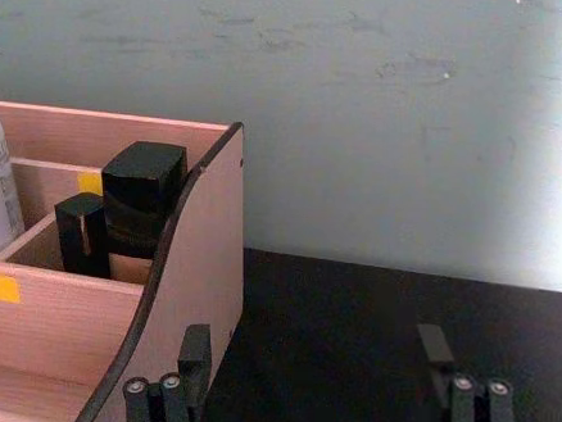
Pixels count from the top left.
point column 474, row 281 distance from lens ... 15.5 in.
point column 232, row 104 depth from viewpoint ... 15.1 in.
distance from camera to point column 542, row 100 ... 13.3 in.
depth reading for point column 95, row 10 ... 14.5 in.
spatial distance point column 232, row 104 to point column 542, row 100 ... 8.7 in.
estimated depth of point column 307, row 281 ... 15.2 in.
